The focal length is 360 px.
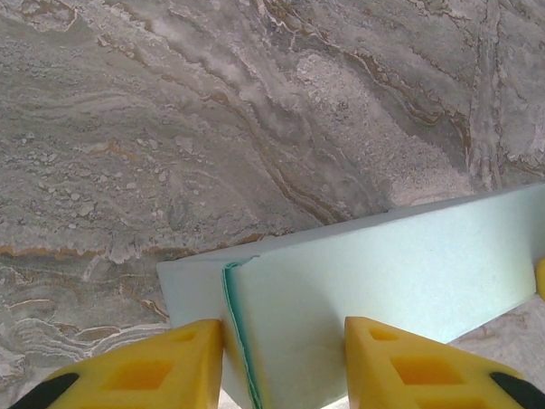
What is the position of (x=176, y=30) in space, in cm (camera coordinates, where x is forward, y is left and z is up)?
(19.2, 5.2, 9.4)

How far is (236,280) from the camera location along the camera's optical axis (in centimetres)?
8.3

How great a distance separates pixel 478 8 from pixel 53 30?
0.344m

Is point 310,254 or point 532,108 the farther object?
point 532,108

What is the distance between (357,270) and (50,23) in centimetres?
17.7

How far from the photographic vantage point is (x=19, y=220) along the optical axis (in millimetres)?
151

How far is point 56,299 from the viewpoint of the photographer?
153mm

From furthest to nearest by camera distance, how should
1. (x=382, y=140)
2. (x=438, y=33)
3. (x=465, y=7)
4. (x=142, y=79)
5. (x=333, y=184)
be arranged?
(x=465, y=7) → (x=438, y=33) → (x=382, y=140) → (x=333, y=184) → (x=142, y=79)

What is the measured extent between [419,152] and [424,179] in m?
0.021

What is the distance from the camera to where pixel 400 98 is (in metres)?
0.261

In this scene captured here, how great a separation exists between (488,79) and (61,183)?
0.343 metres

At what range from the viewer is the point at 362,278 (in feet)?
0.326

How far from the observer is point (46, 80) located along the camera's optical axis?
0.531 feet

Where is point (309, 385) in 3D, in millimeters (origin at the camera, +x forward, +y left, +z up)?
(87, -9, -45)

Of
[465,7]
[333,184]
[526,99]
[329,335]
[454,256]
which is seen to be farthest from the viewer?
[526,99]

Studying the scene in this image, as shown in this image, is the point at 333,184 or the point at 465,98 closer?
the point at 333,184

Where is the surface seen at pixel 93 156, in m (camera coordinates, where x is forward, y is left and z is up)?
(0.167, 0.084, 0.023)

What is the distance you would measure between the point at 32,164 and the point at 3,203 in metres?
0.020

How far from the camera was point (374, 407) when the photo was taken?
6.3cm

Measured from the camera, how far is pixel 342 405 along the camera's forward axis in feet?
0.687

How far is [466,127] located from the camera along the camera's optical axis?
0.291 metres

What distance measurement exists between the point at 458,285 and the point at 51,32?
203mm
